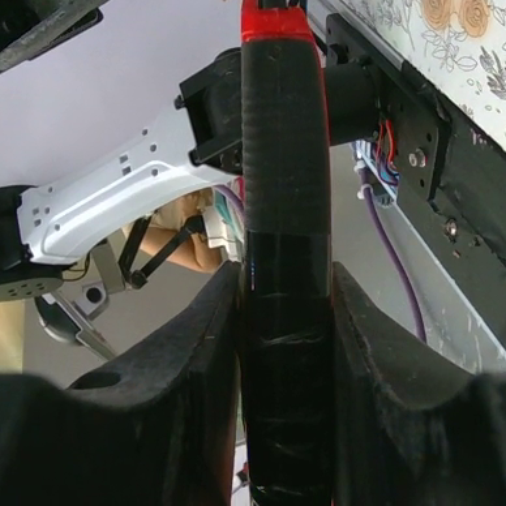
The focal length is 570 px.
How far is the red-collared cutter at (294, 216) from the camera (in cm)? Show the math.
Real size ≈ 1.6 cm
Endpoints: (245, 217), (330, 216)
Apparent size = √((330 - 245)² + (217 - 216)²) = 85 px
Distance = focal length · real size / apparent size = 570 · 1.6 / 85 = 10.7 cm
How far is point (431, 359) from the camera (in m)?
0.08
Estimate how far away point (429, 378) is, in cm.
7.1
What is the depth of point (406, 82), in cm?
40.8
